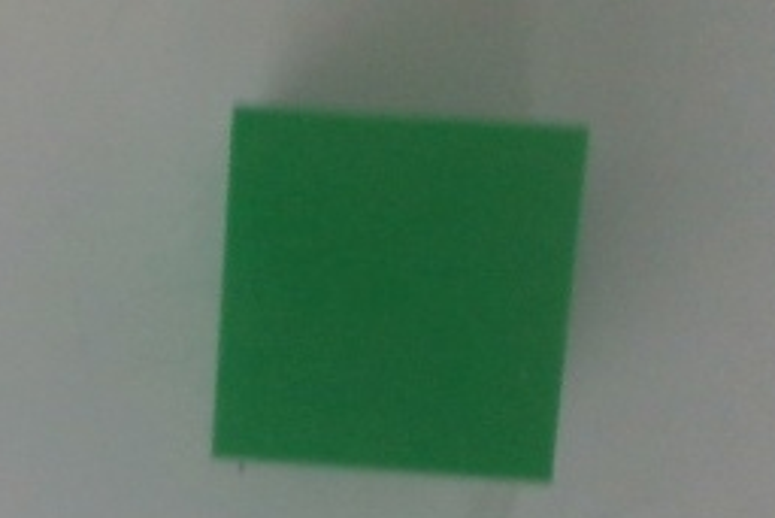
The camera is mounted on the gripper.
The image puts the green cube at a depth of 195 millimeters.
A grasp on the green cube requires a jaw opening of about 49 millimeters.
